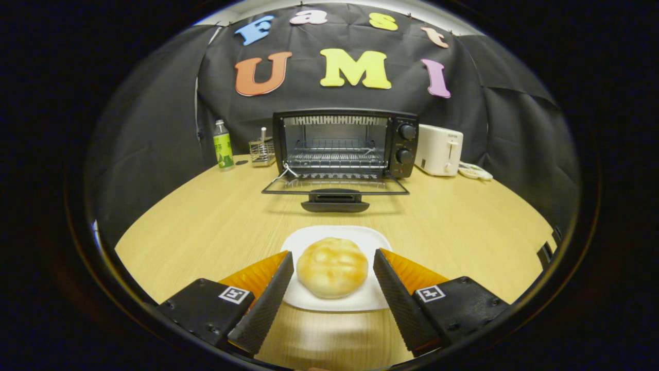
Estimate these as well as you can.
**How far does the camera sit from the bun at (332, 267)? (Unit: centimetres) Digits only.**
14.1

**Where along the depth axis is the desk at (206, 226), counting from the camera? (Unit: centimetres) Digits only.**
24.2

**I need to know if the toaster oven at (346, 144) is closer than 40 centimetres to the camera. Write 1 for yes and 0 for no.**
0

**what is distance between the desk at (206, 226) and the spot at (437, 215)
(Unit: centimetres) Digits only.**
43.8

